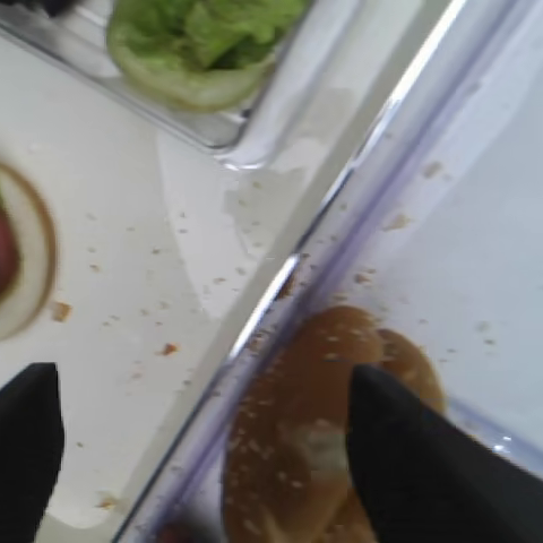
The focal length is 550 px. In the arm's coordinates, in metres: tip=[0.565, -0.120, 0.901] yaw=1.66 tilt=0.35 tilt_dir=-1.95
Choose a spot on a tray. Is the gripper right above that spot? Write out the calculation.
Tray: at (434, 236)
Going straight down, the gripper lands at: (293, 270)
Gap right in the image ≈ 0.055 m
Gap up in the image ≈ 0.017 m
Image right, in the arm's axes = (cos(yaw), sin(yaw)) = (cos(1.66), sin(1.66)) = (-0.089, 0.996)
Image up, in the arm's axes = (-sin(yaw), cos(yaw)) = (-0.996, -0.089)
Move = gap right × image right + gap up × image up = 0.055 × (-0.089, 0.996) + 0.017 × (-0.996, -0.089) = (-0.022, 0.053) m
Goal = tip + move = (0.565, -0.120) + (-0.022, 0.053) = (0.543, -0.067) m
Distance to move = √((-0.022)² + 0.053²) = 0.057 m
Lined up (within 0.02 m)? 0.057 ≥ 0.02, so no
